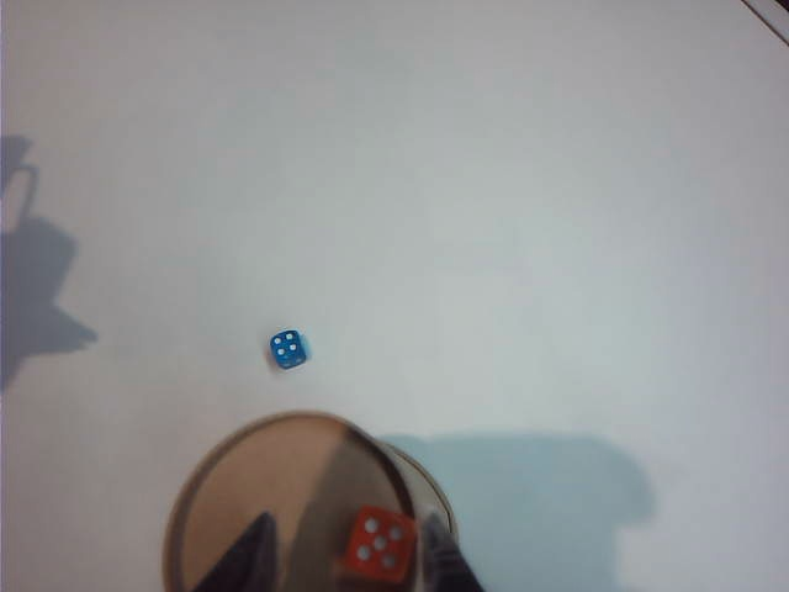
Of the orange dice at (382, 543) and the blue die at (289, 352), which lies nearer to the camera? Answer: The orange dice is nearer the lens.
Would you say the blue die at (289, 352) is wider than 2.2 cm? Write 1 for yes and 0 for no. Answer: 0
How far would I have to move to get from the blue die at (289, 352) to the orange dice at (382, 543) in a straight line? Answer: Around 11.6 cm.
